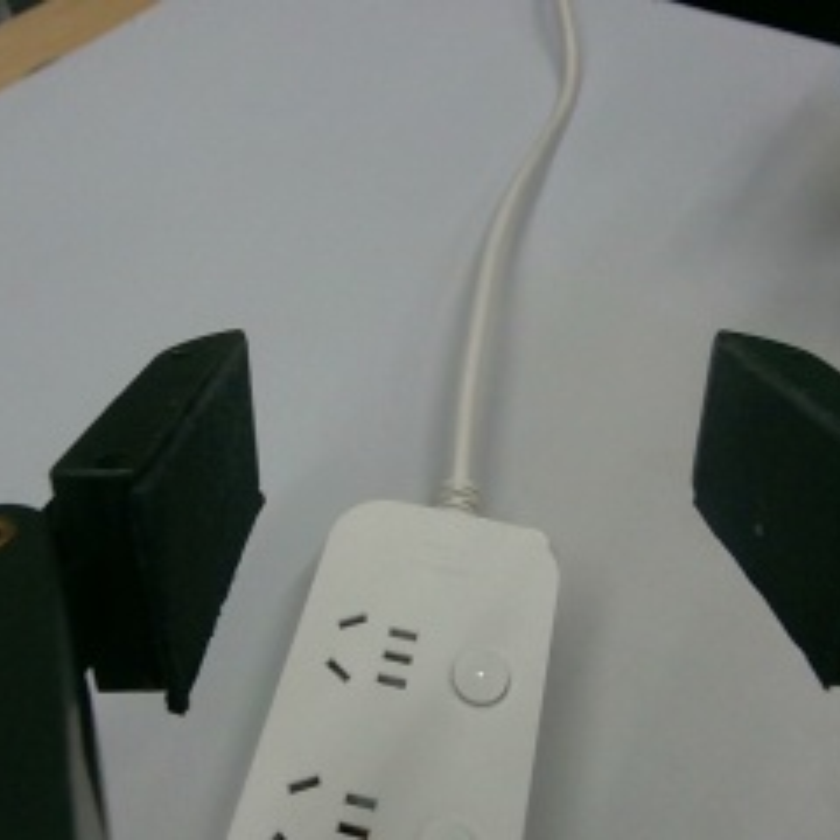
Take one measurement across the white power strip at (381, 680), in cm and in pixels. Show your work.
Actual span: about 6.8 cm
Opposite edges: (283, 665), (539, 705)
Span in the image = sqrt((539 - 283)^2 + (705 - 665)^2) = 259 px
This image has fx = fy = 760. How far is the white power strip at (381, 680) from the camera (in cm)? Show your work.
Distance = focal length * actual span / span in the image = 760 * 6.8 / 259 = 20.0 cm
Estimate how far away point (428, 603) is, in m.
0.211
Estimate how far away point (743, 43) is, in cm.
44.3
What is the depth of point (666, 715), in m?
0.223
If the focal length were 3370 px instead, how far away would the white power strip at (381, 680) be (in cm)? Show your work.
Distance = focal length * actual span / span in the image = 3370 * 6.8 / 259 = 88.5 cm
